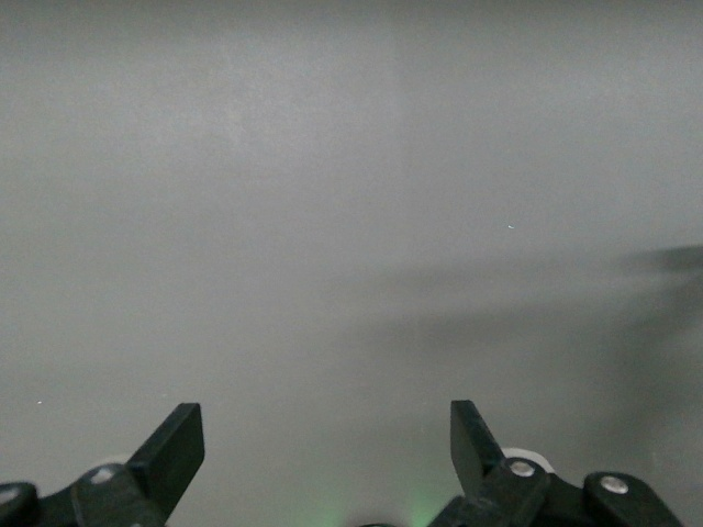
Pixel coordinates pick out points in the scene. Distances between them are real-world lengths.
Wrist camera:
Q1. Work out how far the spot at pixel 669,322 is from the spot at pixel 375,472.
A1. 19 in

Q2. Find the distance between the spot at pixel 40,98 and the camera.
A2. 21 in

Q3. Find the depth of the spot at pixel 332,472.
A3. 26 in

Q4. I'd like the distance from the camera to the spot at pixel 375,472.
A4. 26 in

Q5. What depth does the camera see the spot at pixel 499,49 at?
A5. 21 in

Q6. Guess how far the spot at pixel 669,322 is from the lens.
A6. 24 in

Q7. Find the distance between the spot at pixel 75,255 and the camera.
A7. 23 in

